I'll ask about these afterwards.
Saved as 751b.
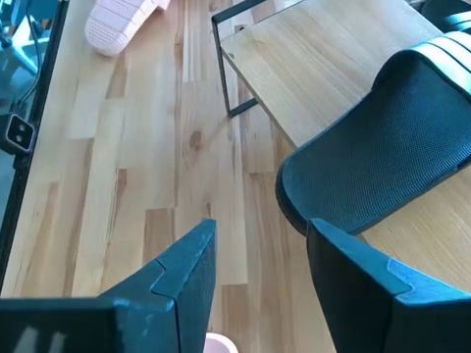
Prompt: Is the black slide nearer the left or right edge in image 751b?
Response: right

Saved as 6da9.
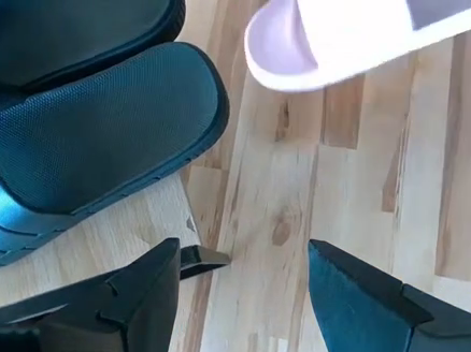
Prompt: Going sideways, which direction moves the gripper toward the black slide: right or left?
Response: left

